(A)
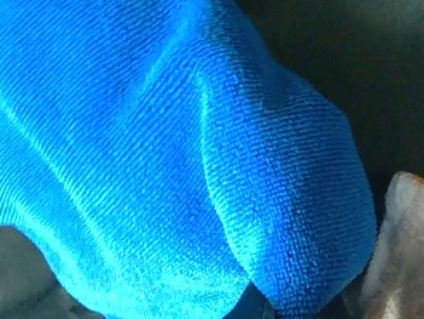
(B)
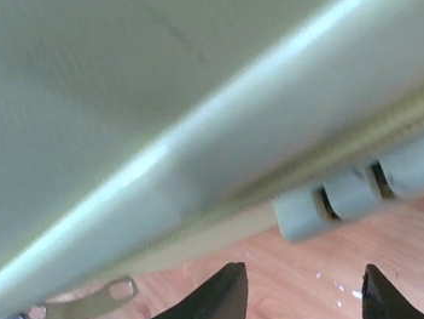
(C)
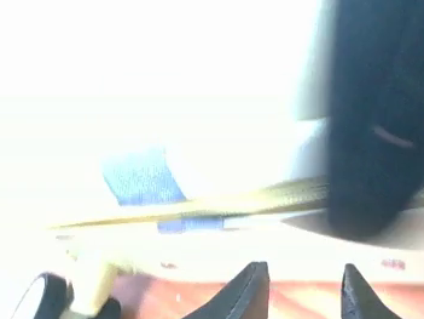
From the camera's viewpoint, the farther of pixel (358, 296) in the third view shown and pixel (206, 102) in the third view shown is pixel (206, 102) in the third view shown.
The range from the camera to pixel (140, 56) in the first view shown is 136 millimeters.
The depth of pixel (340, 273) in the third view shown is 212 millimeters.
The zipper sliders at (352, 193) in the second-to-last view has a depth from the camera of 109 millimeters.
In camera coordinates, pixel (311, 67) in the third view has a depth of 120 millimeters.
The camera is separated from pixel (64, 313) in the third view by 318 millimeters.
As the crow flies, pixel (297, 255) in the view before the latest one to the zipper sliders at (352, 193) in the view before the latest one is 154 millimeters.
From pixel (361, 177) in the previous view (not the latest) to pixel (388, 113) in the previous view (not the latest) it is 26 millimeters.
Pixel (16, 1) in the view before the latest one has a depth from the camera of 72 millimeters.
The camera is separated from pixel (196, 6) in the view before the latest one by 72 millimeters.
